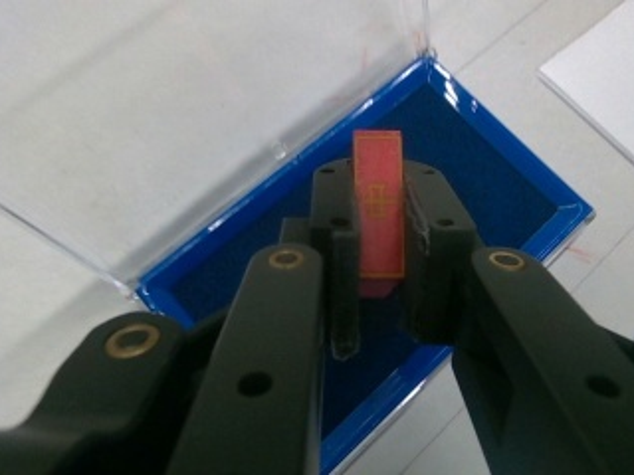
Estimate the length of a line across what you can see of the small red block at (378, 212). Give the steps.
Physical span ≈ 4.1 cm
Opposite edges: (377, 131), (381, 295)
Span in pixels = √((381 − 377)² + (295 − 131)²) = 164 px
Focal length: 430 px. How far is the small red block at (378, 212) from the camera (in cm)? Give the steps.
Depth = focal length × physical span / span in pixels = 430 × 4.1 / 164 = 10.7 cm
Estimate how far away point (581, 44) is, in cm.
18.1
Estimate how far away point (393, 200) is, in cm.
10.5
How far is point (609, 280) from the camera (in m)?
0.156
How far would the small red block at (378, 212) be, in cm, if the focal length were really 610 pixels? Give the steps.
Depth = focal length × physical span / span in pixels = 610 × 4.1 / 164 = 15.2 cm
